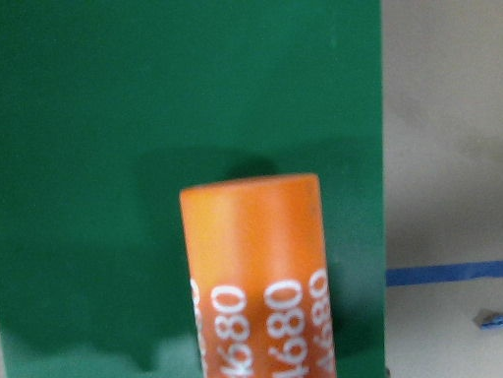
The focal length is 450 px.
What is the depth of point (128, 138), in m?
0.162
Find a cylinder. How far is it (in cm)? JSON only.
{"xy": [252, 230], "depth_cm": 13.7}
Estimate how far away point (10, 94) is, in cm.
15.5
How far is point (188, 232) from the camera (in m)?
0.151
